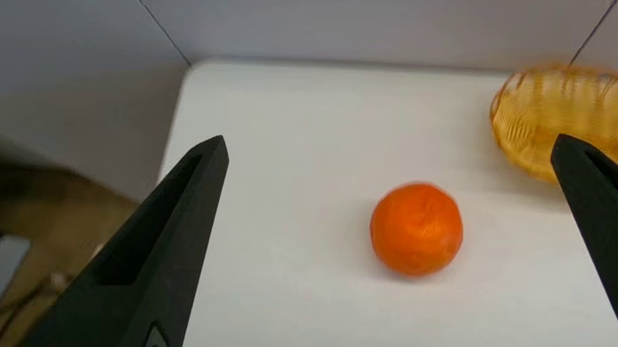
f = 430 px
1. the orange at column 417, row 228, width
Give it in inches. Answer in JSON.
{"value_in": 2.8}
